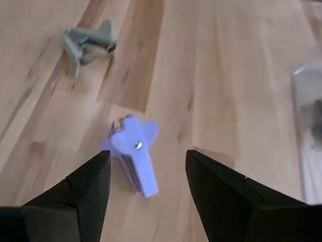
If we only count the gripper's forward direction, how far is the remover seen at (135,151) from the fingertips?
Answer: 23 mm
